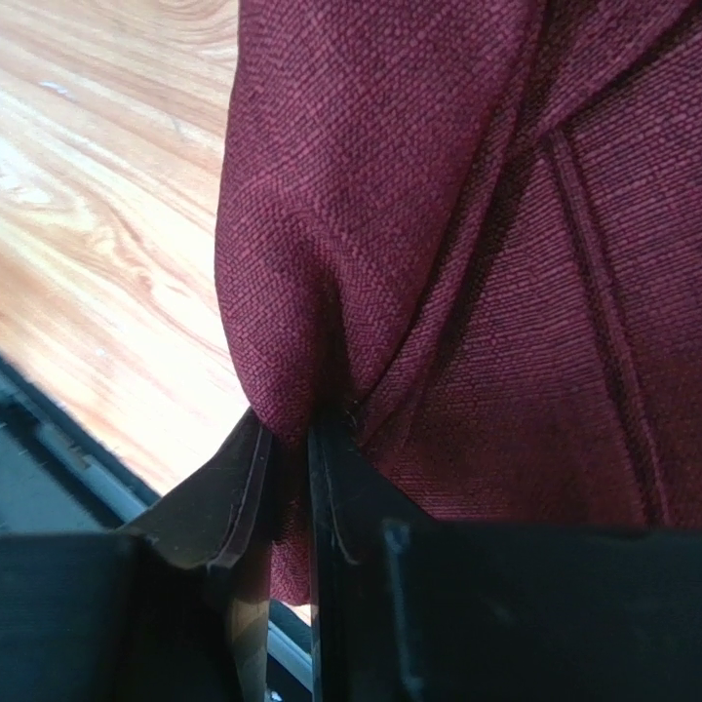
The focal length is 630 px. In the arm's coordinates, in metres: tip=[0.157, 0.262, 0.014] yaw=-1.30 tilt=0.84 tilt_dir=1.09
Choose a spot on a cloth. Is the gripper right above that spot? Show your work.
Cloth: at (569, 217)
Spot straight below the gripper: (312, 408)
Error right in the picture ≈ 0.056 m
Error up in the picture ≈ 0.051 m
Picture right, in the arm's axes = (cos(yaw), sin(yaw)) = (cos(-1.30), sin(-1.30)) = (0.267, -0.964)
Picture up, in the arm's axes = (-sin(yaw), cos(yaw)) = (0.964, 0.267)
Move = error right × picture right + error up × picture up = 0.056 × (0.267, -0.964) + 0.051 × (0.964, 0.267) = (0.064, -0.040) m
New position = tip + move = (0.157, 0.262) + (0.064, -0.040) = (0.221, 0.222) m
Distance to move = √(0.064² + (-0.040)²) = 0.075 m
Lined up (within 0.02 m)? 0.075 ≥ 0.02, so no
